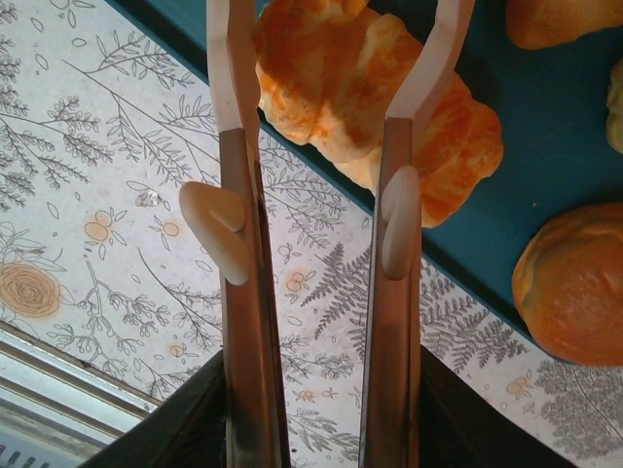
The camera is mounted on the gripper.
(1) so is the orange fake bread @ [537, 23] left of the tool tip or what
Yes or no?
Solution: No.
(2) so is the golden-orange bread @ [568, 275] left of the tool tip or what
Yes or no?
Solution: No.
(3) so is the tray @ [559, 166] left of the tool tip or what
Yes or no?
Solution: No.
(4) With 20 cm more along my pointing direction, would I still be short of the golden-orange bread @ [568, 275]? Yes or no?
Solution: No.
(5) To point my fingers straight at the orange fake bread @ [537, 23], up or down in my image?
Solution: up
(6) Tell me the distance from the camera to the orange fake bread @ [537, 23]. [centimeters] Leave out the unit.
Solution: 14.2
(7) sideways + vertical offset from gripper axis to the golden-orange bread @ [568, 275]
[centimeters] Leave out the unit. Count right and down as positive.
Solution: 12.1, 2.7
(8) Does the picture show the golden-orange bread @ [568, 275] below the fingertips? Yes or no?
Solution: No.
